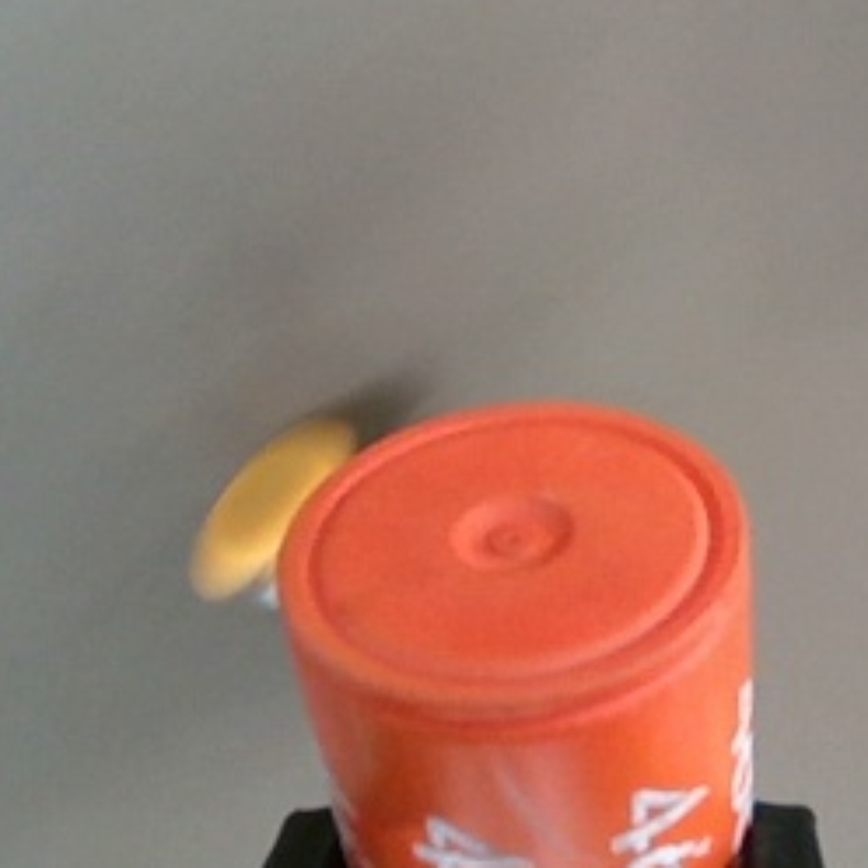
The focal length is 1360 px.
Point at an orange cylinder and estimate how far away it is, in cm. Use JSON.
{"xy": [512, 589], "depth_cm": 12.9}
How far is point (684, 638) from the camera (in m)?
0.12
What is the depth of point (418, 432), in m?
0.15
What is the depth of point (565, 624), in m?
0.12
